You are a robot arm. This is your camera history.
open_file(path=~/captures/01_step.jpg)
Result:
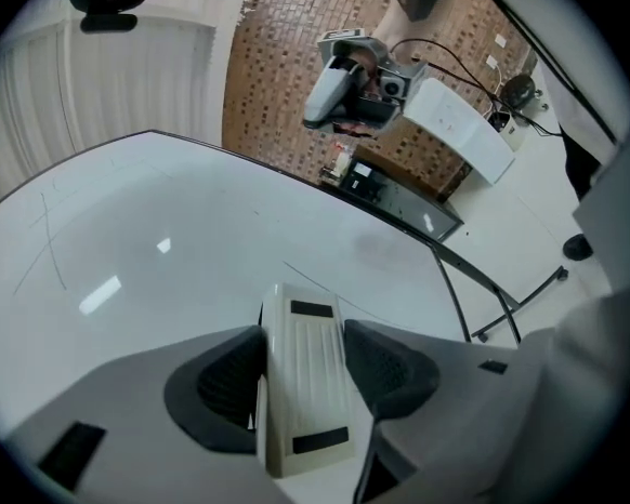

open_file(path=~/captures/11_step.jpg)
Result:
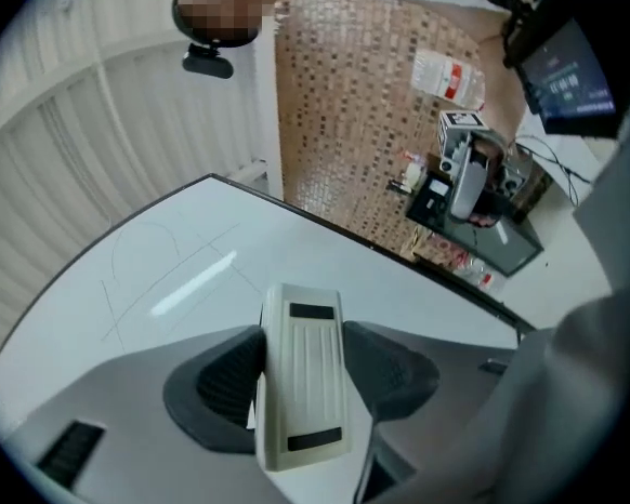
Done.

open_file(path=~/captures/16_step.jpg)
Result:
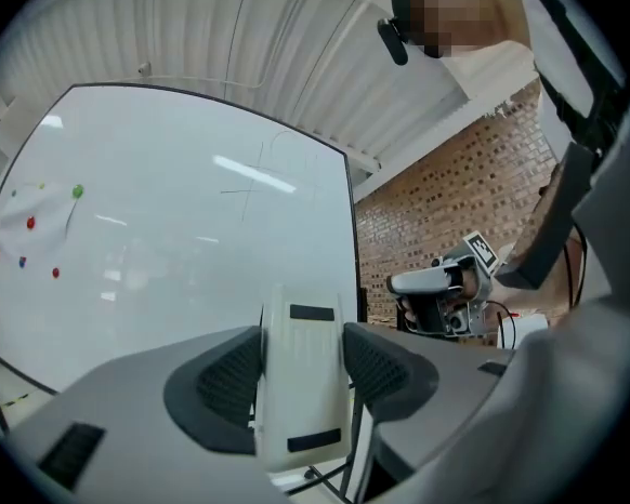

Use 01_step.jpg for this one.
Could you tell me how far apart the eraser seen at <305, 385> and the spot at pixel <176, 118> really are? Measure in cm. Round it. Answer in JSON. {"value_cm": 235}
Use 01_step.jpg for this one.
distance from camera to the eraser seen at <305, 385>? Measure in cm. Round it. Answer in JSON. {"value_cm": 7}
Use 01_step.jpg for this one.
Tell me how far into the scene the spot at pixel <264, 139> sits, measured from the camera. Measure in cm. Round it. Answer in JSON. {"value_cm": 142}
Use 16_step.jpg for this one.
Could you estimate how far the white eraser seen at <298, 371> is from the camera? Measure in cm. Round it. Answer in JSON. {"value_cm": 8}
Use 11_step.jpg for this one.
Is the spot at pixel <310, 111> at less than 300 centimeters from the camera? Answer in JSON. {"value": true}
